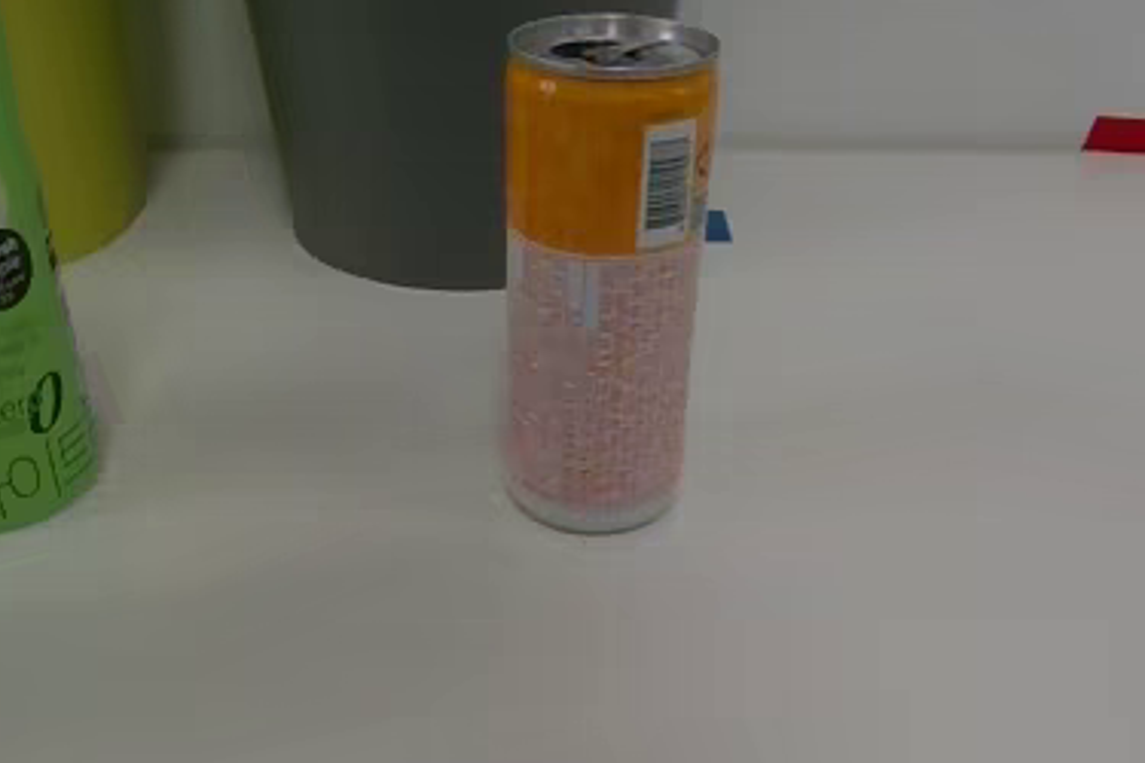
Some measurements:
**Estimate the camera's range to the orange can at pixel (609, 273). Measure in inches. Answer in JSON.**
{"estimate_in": 12}

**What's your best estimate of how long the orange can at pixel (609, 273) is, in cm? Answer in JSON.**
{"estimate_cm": 14}

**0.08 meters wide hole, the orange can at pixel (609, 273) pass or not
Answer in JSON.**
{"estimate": true}

